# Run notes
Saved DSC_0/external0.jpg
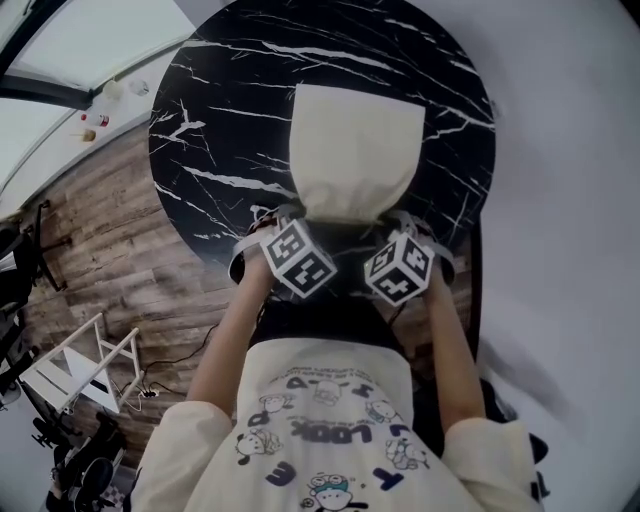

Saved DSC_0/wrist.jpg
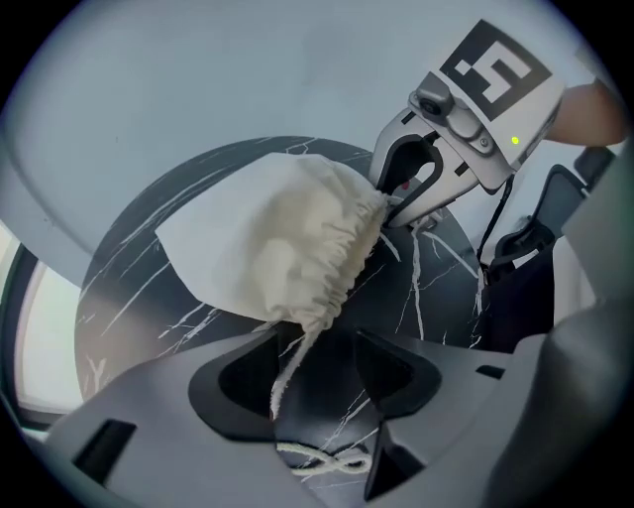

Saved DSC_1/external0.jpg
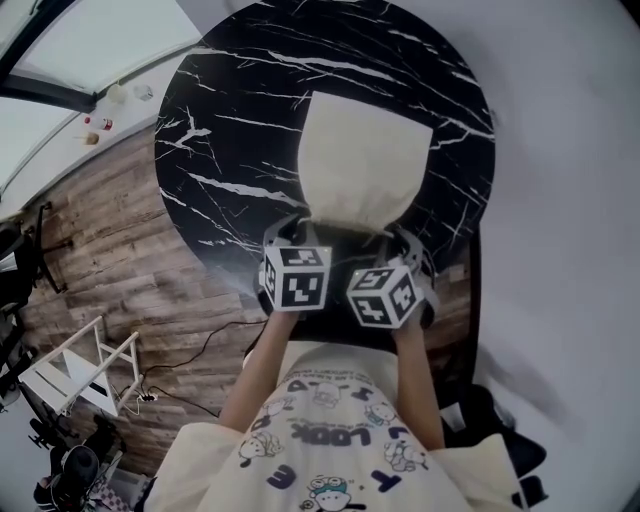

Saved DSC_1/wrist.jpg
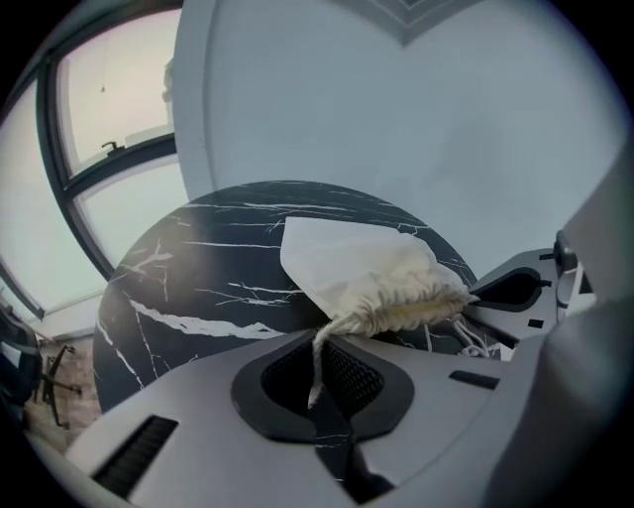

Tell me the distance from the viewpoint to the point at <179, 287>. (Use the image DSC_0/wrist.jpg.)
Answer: About 13.2 centimeters.
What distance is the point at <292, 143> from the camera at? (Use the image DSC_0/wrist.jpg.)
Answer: It's 35.4 centimeters away.
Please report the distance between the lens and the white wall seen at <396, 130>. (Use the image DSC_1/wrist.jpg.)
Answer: Approximately 63.6 centimeters.
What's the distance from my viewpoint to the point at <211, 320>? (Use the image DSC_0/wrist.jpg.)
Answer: About 11.6 centimeters.
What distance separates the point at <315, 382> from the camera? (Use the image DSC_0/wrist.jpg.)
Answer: I'd say 9.4 centimeters.
